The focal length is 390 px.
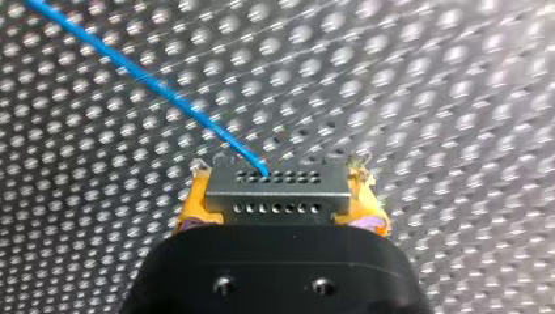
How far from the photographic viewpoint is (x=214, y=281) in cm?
7.7

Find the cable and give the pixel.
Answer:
[151, 81]

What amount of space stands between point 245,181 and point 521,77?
0.178 meters

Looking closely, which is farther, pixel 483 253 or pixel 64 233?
pixel 64 233

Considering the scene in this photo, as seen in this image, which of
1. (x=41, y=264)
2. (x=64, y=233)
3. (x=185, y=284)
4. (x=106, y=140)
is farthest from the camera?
(x=41, y=264)

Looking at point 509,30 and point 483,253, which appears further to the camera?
point 483,253

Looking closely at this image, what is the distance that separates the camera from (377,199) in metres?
0.268

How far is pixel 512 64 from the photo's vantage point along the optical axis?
0.216m

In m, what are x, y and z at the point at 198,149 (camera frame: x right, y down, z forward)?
(-0.056, -0.008, 0.280)

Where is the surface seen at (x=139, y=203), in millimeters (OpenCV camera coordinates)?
(-109, 34, 314)

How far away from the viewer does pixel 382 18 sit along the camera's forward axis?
8.65 inches

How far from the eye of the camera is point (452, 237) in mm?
269

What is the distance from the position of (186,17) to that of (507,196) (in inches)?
9.04

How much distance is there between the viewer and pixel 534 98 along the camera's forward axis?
0.724ft

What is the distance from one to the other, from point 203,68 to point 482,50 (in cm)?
16.5

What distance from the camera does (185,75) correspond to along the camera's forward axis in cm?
25.9

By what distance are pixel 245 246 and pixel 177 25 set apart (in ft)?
0.653

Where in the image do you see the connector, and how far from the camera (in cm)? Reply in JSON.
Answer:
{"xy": [275, 192], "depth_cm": 12.4}

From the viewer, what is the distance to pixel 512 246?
262 mm
